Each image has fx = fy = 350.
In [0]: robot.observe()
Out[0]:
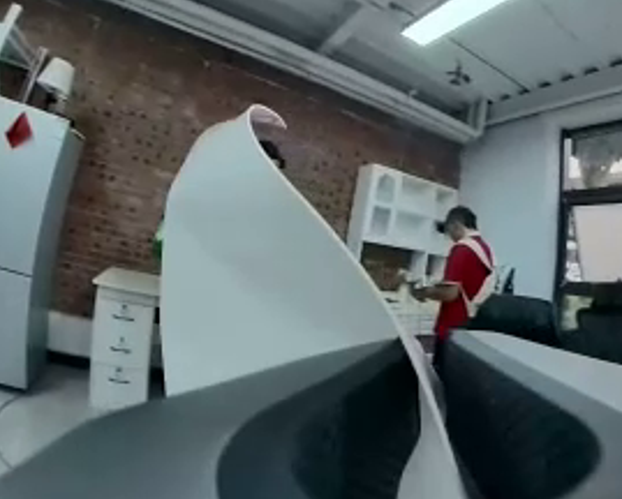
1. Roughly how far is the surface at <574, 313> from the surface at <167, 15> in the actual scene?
3.79 meters
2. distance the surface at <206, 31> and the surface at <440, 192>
2.35 meters
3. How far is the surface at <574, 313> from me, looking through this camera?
2.30 meters
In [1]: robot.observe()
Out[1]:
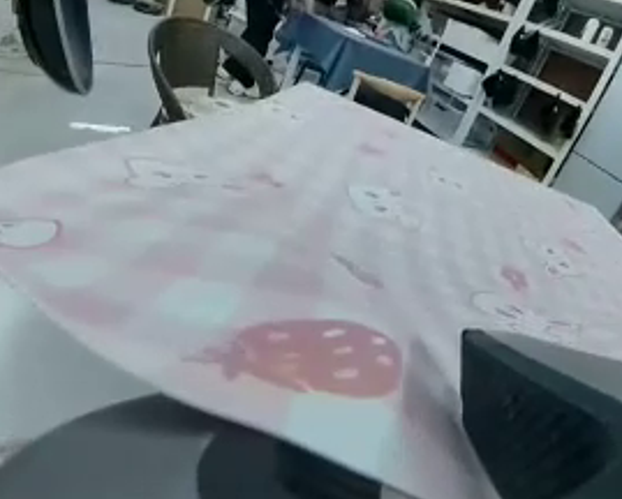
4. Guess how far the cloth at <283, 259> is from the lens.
0.25 meters
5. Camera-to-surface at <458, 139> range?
2.71 meters
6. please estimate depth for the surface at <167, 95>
1.01 meters
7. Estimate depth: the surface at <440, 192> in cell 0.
3.01 meters
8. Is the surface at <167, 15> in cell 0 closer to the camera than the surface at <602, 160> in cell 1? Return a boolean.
false
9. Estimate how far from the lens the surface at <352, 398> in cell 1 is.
0.18 meters
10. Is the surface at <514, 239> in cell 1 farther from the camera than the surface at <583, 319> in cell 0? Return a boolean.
false
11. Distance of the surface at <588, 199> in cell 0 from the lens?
2.26 meters
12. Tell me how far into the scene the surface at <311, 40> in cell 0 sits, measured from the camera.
2.67 meters
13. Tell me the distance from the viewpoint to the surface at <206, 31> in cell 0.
2.22 meters
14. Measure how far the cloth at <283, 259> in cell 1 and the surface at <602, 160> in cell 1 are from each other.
2.45 meters
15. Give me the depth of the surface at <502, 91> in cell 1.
2.39 meters
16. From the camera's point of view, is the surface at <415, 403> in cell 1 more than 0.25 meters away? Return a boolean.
false
